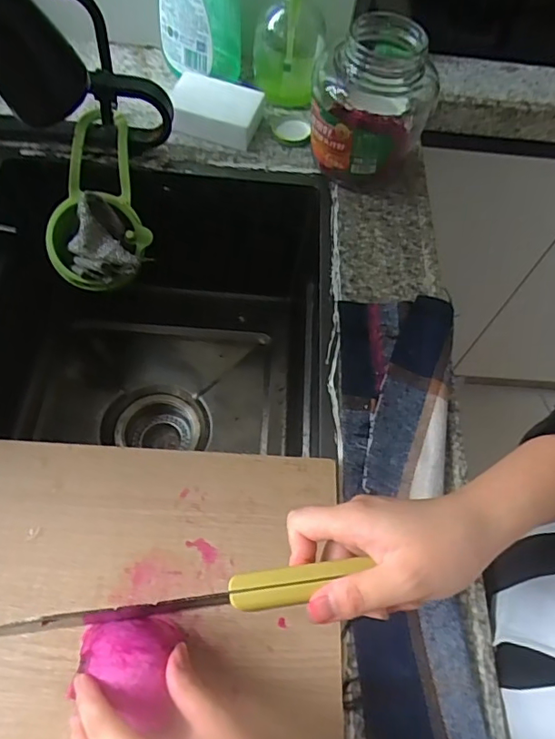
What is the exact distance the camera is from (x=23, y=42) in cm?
26.0

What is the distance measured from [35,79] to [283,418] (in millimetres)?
477

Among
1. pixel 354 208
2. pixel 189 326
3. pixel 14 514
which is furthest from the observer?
pixel 189 326

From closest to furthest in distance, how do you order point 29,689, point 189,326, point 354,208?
point 29,689, point 354,208, point 189,326

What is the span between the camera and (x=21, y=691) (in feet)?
1.092

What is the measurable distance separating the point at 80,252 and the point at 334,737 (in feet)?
1.728

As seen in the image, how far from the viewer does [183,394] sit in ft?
2.335

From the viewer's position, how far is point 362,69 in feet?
1.736

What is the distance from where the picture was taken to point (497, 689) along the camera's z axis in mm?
363

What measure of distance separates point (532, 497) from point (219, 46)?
652mm

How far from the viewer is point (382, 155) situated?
1.850ft

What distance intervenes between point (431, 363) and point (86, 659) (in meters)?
0.365

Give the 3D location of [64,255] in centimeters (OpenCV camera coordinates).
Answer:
(-24.8, -13.2, 61.1)

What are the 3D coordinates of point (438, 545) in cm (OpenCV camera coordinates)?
(8.3, 9.1, 26.6)

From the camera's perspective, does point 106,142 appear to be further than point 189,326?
No

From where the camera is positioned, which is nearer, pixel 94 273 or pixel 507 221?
pixel 94 273

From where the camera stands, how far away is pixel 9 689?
0.333m

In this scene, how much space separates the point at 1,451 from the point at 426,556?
1.092 feet

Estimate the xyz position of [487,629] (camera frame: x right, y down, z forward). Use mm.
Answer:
(156, 194, 383)

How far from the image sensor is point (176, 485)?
411 mm

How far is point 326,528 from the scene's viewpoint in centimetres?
28.6

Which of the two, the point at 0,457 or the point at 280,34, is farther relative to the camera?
the point at 280,34

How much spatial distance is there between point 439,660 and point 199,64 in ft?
2.207
